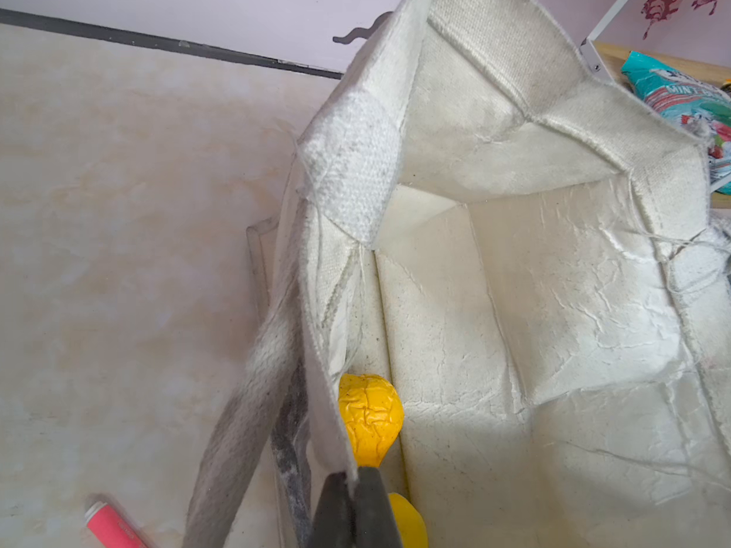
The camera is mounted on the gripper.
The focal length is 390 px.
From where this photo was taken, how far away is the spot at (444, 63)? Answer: 16.0 cm
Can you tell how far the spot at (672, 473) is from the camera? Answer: 24.7 cm
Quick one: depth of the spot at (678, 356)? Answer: 24.9 cm
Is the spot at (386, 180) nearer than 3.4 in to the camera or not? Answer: No
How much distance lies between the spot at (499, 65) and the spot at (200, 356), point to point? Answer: 29.8 cm
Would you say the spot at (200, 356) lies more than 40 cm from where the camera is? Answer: No
